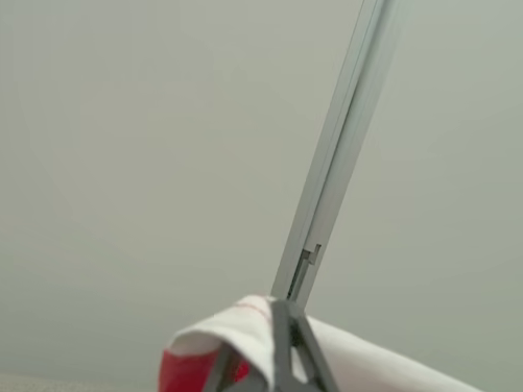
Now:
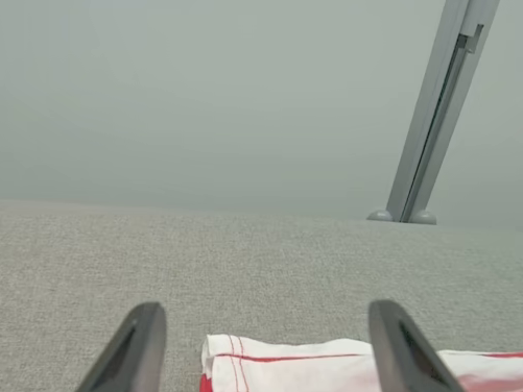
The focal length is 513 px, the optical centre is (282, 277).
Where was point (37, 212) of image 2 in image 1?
out of view
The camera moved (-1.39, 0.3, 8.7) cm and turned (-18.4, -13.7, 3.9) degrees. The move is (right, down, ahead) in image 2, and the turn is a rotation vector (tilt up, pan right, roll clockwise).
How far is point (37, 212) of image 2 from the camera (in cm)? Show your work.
Match in image 1: out of view, so can't triangulate
Estimated depth: about 39.2 cm
